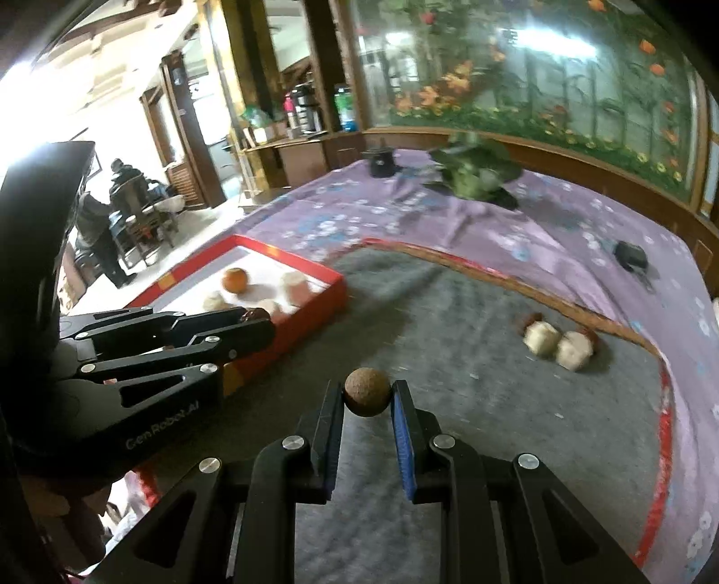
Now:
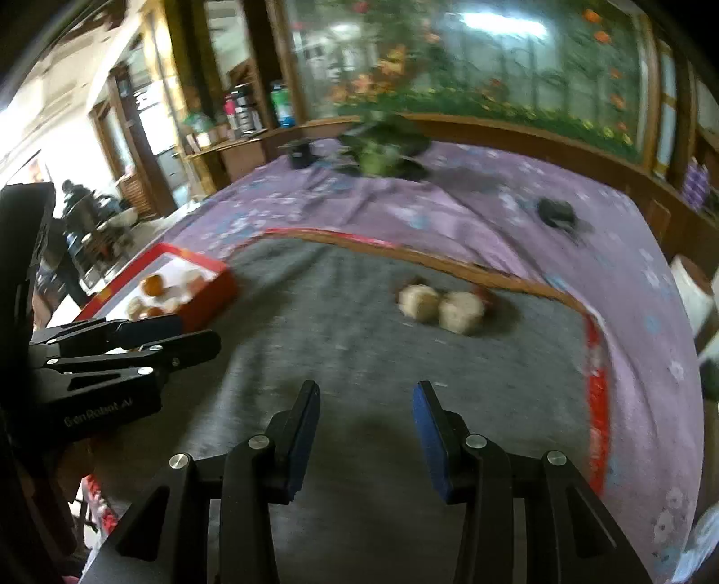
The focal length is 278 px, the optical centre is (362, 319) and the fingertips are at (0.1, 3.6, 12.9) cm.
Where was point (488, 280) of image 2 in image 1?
[587, 320]
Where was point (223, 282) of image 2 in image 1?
[335, 292]
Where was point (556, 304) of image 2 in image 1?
[639, 348]
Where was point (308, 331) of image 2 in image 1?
[435, 355]
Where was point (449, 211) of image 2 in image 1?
[546, 246]
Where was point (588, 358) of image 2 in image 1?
[661, 398]
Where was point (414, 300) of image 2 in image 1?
[539, 336]
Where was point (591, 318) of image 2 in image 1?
[662, 362]
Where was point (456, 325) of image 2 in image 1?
[572, 362]
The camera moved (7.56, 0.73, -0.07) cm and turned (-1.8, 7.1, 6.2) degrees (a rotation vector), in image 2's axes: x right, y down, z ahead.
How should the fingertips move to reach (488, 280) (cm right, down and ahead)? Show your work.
In image 1: (587, 320)
Lens distortion: too large to triangulate
Depth ≈ 21.7 cm
Right of the camera ≈ 10.7 cm
Down from the camera ≈ -3.3 cm
Offset = (right, down, depth) − fingertips = (10.7, -3.3, 21.7) − (0.1, 3.6, 12.9) = (10.6, -6.9, 8.8) cm
Would closing now pinch that exact spot? no
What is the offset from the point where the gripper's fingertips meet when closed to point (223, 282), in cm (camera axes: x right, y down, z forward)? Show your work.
In image 1: (335, 292)
Lens distortion: too large to triangulate
Depth ≈ 23.9 cm
Right of the camera ≈ -13.2 cm
Down from the camera ≈ -3.5 cm
Offset = (right, down, depth) − fingertips = (-13.2, -3.5, 23.9) − (0.1, 3.6, 12.9) = (-13.3, -7.1, 11.0) cm
Would closing now pinch that exact spot? no
